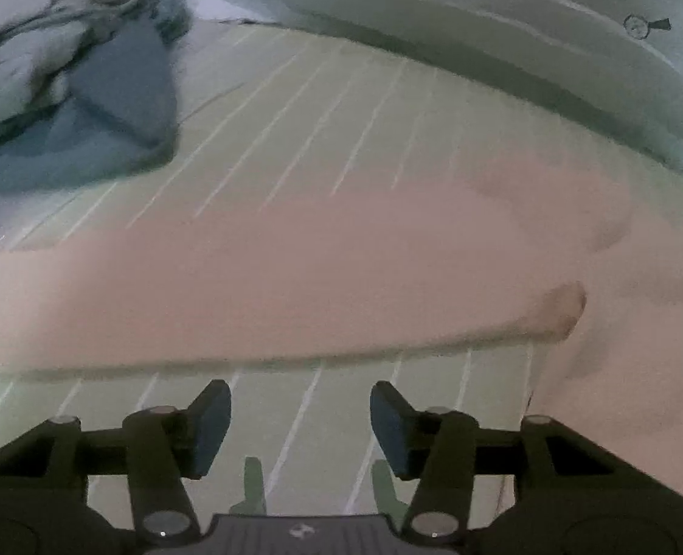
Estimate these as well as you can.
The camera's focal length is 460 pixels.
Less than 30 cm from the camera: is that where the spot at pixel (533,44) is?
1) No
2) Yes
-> 1)
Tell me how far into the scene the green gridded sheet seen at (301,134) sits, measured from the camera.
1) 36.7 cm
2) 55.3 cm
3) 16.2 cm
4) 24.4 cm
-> 1)
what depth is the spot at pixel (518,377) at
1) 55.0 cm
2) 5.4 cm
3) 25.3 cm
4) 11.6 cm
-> 3)
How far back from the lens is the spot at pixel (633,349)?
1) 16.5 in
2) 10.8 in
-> 2)
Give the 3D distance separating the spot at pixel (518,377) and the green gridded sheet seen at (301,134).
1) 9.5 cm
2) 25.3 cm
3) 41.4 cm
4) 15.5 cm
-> 2)
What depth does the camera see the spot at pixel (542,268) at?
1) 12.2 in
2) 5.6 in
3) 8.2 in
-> 1)
